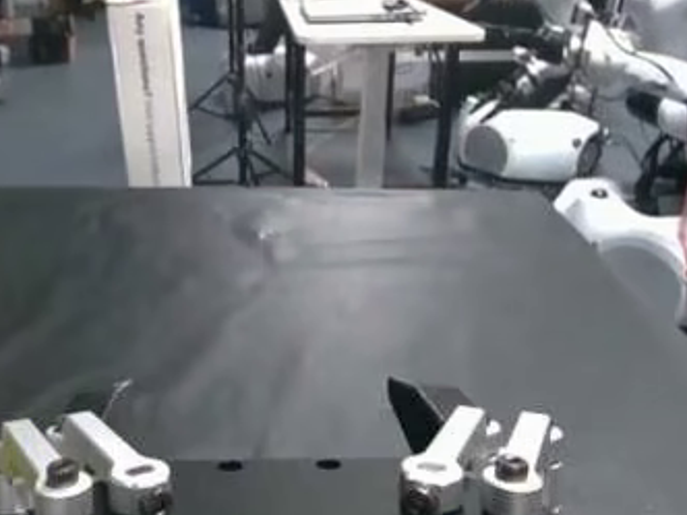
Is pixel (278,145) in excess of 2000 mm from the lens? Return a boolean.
True
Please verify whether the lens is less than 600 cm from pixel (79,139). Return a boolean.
True
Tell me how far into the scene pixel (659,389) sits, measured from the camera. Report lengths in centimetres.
Estimated at 39 cm.
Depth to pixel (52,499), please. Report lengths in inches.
It's 5 in away.
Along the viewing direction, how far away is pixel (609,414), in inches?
It's 15 in away.
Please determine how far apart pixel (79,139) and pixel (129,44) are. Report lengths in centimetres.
~229 cm
